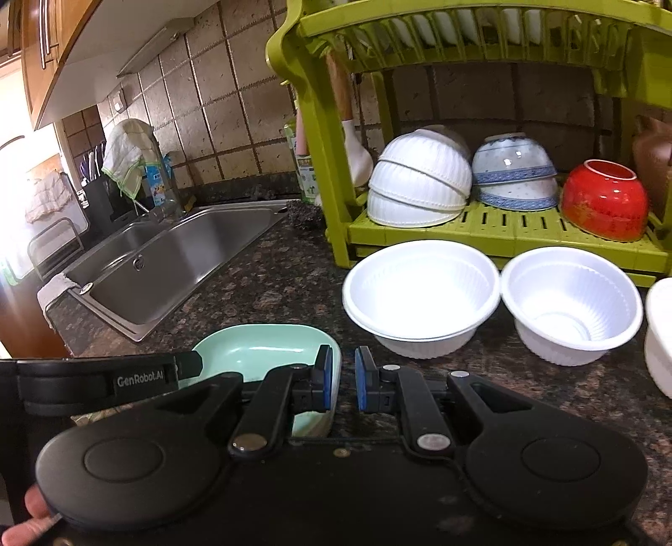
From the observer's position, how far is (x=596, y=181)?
24.1 cm

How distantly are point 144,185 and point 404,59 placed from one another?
1.097m

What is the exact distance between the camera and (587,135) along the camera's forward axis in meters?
0.381

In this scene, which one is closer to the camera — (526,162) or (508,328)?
(508,328)

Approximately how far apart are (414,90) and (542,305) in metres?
0.438

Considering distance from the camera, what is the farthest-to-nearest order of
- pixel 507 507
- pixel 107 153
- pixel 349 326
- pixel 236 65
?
pixel 236 65, pixel 107 153, pixel 349 326, pixel 507 507

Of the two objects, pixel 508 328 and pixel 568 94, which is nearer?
pixel 508 328

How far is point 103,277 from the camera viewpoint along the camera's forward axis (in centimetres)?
60.5

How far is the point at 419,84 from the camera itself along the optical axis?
18.81 inches

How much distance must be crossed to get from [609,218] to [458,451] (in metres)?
0.325

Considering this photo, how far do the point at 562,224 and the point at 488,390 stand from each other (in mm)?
310

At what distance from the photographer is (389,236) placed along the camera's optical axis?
0.349 metres

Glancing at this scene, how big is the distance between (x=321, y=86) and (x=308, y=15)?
84mm

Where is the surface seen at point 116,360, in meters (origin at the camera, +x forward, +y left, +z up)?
(0.099, 0.092, -0.035)

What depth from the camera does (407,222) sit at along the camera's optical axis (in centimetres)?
33.4

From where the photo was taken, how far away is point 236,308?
0.373 m

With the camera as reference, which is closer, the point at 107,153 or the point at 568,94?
the point at 568,94

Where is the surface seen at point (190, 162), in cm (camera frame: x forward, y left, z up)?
(84.4, 47.4, 34.9)

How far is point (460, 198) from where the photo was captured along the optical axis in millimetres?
333

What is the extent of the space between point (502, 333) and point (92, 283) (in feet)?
2.669

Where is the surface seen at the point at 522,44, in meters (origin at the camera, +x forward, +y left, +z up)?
(0.218, -0.186, 0.240)

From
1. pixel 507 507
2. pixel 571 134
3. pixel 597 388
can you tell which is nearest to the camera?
pixel 507 507

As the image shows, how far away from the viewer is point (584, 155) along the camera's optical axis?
0.403 metres
